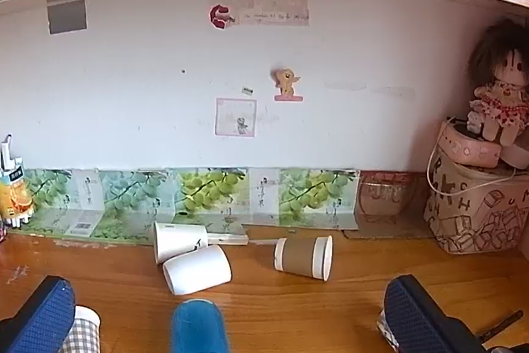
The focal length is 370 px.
**Which way should the camera pan to bring the doll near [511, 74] to the centre of the view, left or right?**
Right.

**To help a person at the camera spot the blue cup near [200, 344], should I tell them it's left or right of the doll?**
Left.

